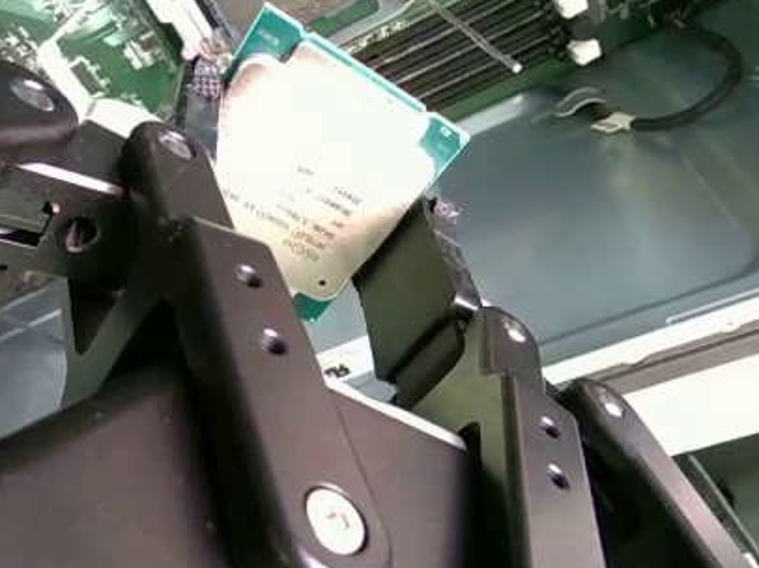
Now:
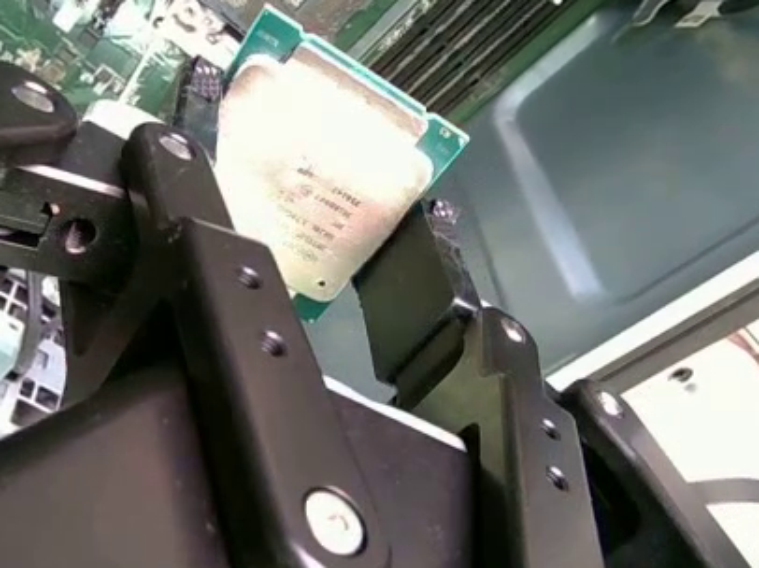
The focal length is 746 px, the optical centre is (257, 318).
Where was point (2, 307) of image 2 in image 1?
out of view
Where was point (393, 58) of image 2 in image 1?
hidden
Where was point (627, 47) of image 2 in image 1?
[542, 132]
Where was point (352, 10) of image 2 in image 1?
[316, 14]
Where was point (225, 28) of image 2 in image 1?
out of view
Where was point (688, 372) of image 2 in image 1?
hidden
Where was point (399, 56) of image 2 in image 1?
hidden
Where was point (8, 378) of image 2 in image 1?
out of view
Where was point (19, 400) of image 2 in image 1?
out of view
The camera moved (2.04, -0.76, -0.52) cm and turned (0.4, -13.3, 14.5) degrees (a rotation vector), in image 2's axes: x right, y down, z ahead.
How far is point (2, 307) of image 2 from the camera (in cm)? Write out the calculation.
Match in image 1: out of view, so can't triangulate
Depth by eye ≈ 29.4 cm
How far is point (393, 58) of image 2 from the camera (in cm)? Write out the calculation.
Match in image 1: hidden, so can't triangulate
Depth by eye ≈ 28.8 cm
